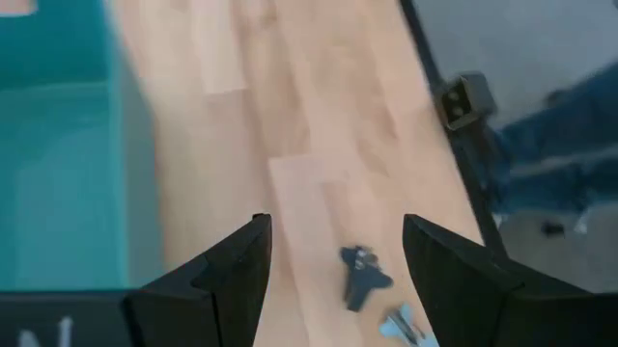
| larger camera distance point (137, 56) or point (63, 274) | Point (137, 56). |
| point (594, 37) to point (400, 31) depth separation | 1035 mm. |
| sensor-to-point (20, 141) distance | 275 mm. |
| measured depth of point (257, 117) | 319 mm. |
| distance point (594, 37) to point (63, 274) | 2018 mm. |
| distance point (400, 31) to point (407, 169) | 174 mm. |
